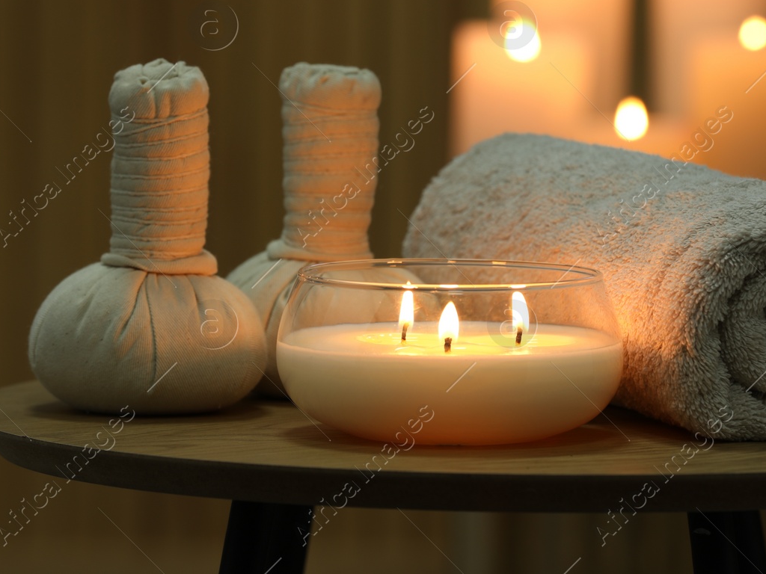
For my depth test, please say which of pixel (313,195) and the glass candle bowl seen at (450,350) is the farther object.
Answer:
pixel (313,195)
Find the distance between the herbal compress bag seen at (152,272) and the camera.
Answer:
approximately 926mm
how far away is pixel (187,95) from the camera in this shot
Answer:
approximately 914mm
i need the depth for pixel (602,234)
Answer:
approximately 941mm
